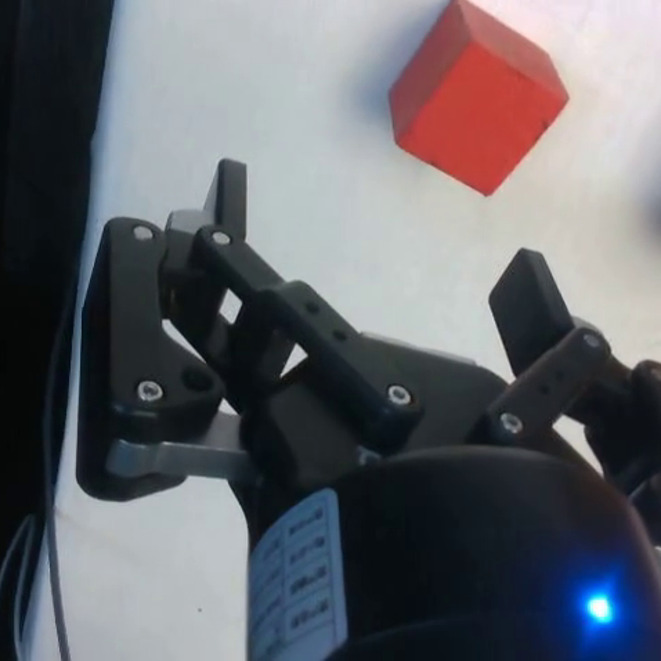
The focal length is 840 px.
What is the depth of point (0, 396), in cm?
129.8
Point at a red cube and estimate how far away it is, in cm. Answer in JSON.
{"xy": [480, 93], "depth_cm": 32.1}
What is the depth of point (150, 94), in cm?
38.5
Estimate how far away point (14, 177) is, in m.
1.253
